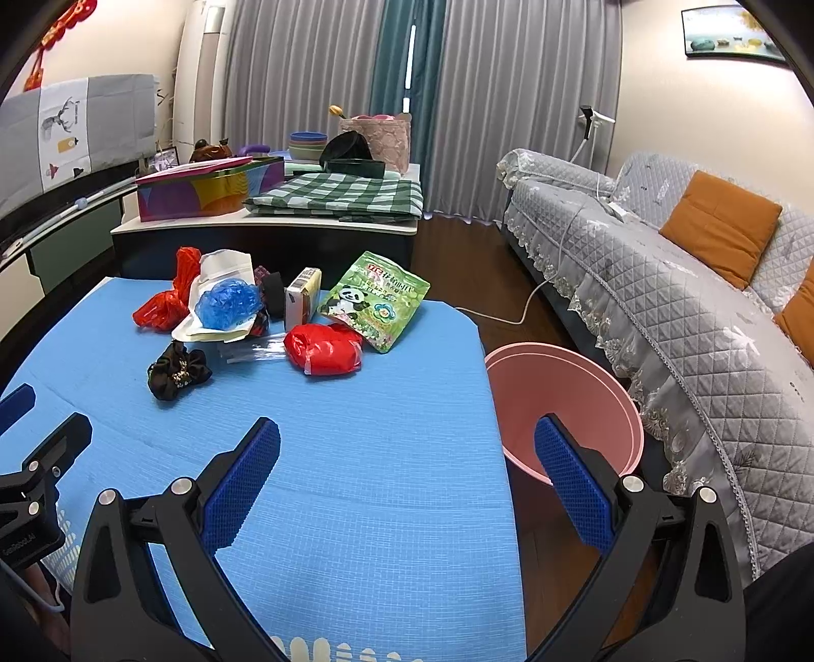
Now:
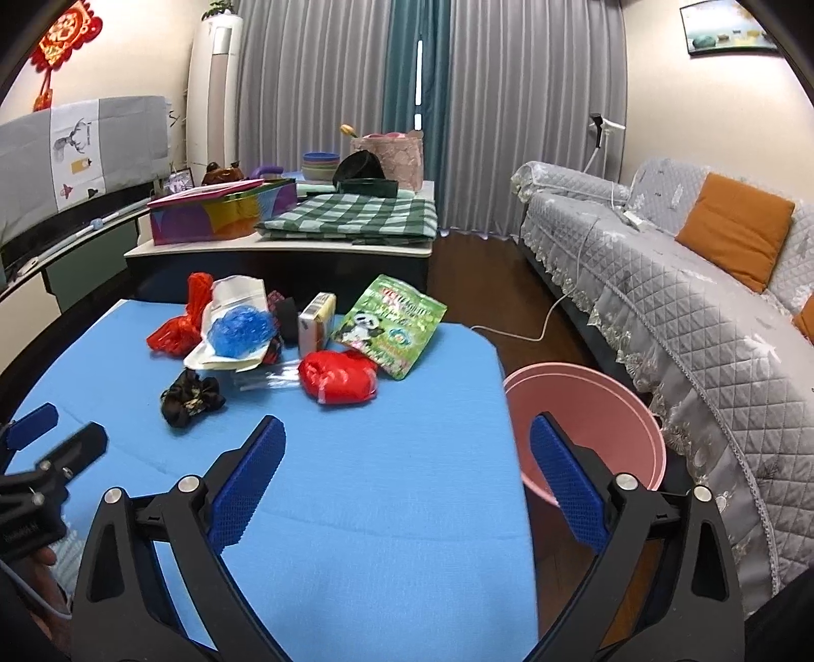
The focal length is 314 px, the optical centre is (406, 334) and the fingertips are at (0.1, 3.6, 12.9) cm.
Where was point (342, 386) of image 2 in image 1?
[328, 358]
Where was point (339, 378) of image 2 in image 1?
[325, 350]
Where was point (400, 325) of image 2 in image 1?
[384, 300]
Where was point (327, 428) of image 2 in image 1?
[313, 398]
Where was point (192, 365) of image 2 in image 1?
[179, 338]
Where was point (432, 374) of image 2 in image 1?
[415, 349]
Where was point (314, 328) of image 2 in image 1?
[301, 301]
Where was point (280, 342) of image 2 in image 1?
[266, 316]
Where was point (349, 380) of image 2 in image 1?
[335, 352]
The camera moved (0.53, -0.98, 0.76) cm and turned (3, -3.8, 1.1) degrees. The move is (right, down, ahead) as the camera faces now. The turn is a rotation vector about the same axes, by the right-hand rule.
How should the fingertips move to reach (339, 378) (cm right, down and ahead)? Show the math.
Match in image 1: (325, 350)
Lens distortion: too large to triangulate
Depth ≈ 29.4 cm
Right of the camera ≈ -6.5 cm
Down from the camera ≈ 4.2 cm
From the fingertips = (right, down, depth) - fingertips = (-6.5, 4.2, 29.4) - (0.1, 3.6, 12.9) = (-6.6, 0.6, 16.5) cm
Would the fingertips close on that exact spot? no
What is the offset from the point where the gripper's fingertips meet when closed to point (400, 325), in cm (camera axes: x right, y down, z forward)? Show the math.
Match in image 1: (384, 300)
Lens distortion: small
With the camera's turn undone = (384, 300) rotated by (-3, 3.8, -1.1) degrees = (404, 317)
Disparity in y = 317 - 325 = -8 px, too small to triangulate
Depth ≈ 36.5 cm
Right of the camera = (x - centre x) × depth / focal length = (400 - 406) × 36.5 / 314 = -0.7 cm
Down from the camera = (y - centre y) × depth / focal length = (325 - 334) × 36.5 / 314 = -1.0 cm
From the fingertips = (right, down, depth) - fingertips = (-0.7, -1.0, 36.5) - (0.1, 3.6, 12.9) = (-0.8, -4.6, 23.6) cm
Would the fingertips close on that exact spot? no
